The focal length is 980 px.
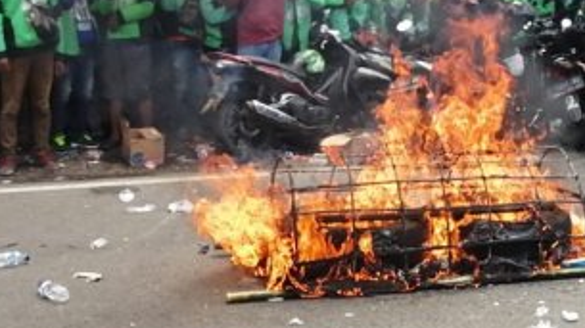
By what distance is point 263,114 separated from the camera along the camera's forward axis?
8696 millimetres

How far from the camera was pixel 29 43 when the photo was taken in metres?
8.73

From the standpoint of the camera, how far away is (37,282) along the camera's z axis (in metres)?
5.67

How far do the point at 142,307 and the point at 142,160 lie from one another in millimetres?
3961

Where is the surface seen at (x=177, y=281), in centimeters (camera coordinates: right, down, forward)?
(-64, 66, 563)

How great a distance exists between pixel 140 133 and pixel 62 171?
76 cm

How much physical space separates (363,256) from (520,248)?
2.96 feet

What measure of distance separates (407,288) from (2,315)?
209 centimetres

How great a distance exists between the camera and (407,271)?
17.8 ft

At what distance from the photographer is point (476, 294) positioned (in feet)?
17.2

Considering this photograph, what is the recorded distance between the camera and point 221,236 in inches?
230

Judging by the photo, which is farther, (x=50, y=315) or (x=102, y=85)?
(x=102, y=85)

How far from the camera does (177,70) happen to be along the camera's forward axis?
1002 cm

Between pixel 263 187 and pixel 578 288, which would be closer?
pixel 578 288

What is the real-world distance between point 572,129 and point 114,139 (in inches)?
178

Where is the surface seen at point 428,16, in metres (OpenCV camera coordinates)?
(1.41, -1.53, 9.99)

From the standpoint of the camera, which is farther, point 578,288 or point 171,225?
point 171,225

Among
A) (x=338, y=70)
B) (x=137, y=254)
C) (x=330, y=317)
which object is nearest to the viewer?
(x=330, y=317)

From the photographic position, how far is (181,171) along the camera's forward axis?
8.87 m

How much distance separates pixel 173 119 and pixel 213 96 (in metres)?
1.34

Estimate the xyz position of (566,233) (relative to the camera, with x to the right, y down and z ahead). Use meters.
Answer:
(1.60, 0.41, 5.61)

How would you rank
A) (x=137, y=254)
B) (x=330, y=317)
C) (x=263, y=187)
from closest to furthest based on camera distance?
(x=330, y=317), (x=137, y=254), (x=263, y=187)

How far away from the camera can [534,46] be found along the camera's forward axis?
9.48 m
